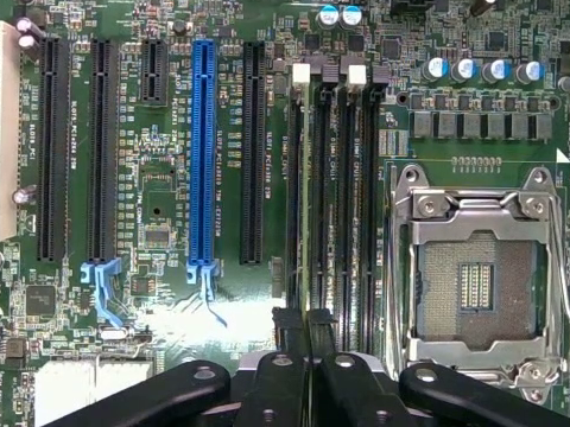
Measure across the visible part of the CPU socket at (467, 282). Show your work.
Actual size ≈ 7.8 cm
Edges: (387, 280), (567, 285)
Size in pixels = √((567 - 387)² + (285 - 280)²) = 180 px
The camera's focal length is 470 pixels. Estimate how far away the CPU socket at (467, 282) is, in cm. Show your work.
Depth = focal length · actual size / size in pixels = 470 · 7.8 / 180 = 20.4 cm
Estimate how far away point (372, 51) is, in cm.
19.9
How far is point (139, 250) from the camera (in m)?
0.195
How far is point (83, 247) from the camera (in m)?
0.194
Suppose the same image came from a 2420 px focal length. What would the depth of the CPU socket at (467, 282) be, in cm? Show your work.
Depth = focal length · actual size / size in pixels = 2420 · 7.8 / 180 = 104.9 cm
